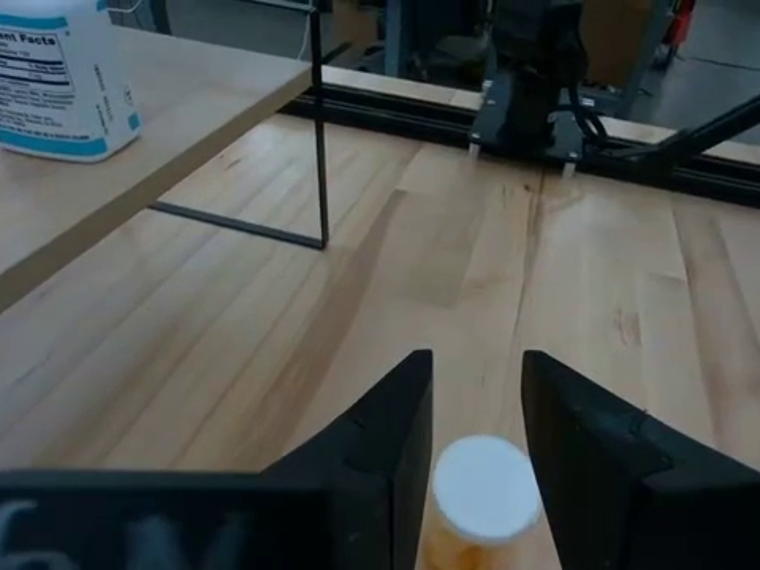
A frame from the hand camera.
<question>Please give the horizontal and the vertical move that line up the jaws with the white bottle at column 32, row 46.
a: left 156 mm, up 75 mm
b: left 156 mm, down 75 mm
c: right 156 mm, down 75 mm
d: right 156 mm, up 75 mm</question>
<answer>a</answer>
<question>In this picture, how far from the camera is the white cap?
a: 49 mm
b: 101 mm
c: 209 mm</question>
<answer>c</answer>
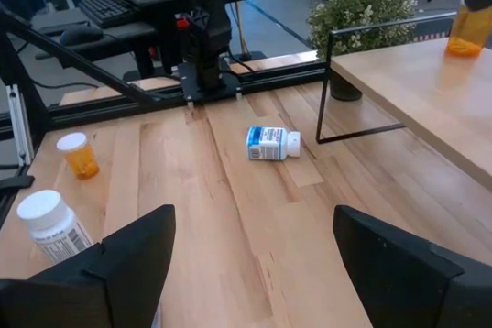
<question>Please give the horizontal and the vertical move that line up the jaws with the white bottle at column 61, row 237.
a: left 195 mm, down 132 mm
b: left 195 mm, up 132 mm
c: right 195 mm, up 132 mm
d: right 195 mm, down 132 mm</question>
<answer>a</answer>
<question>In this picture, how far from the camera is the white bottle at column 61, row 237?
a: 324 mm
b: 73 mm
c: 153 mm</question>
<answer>a</answer>
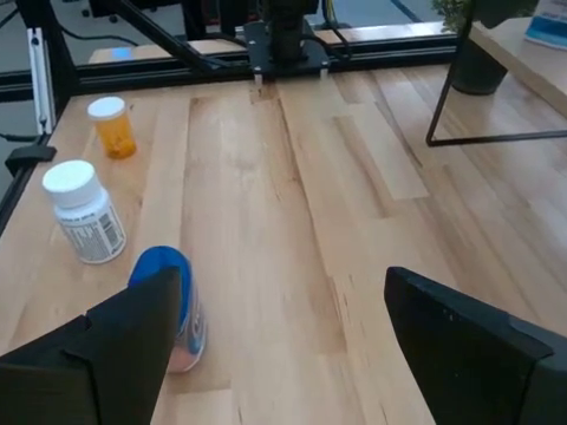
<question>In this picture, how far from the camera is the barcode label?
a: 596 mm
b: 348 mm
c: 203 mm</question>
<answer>b</answer>
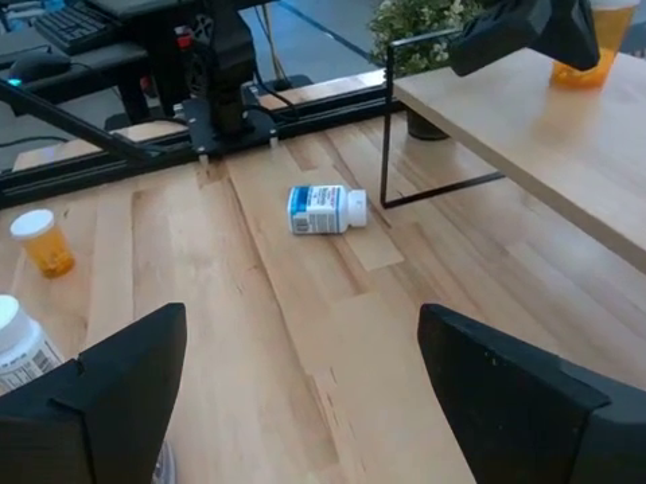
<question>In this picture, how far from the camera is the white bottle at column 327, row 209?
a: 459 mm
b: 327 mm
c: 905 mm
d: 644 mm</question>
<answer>a</answer>
